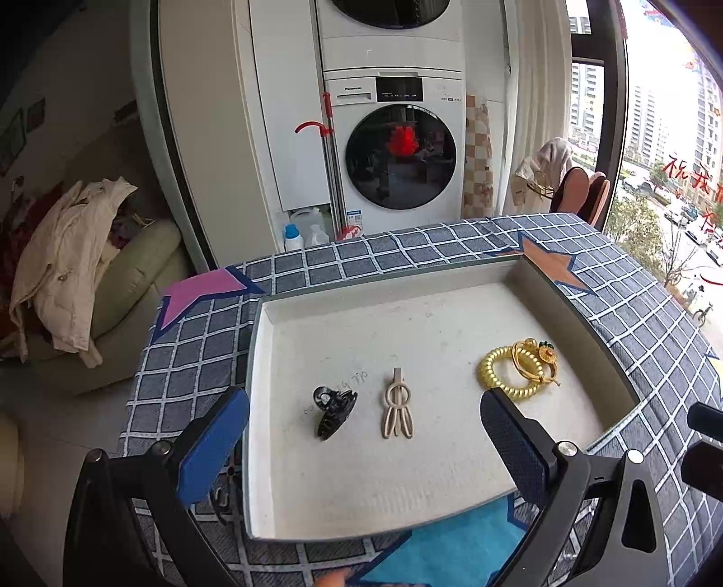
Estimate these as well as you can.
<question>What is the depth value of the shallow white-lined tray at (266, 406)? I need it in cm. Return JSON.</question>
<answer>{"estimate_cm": 20.1}</answer>
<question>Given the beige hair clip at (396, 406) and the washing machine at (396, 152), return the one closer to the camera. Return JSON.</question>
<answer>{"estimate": "beige hair clip"}</answer>
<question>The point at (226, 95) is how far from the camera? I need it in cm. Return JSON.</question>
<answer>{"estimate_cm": 57.2}</answer>
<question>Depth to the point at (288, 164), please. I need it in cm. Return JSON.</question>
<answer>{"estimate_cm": 104.4}</answer>
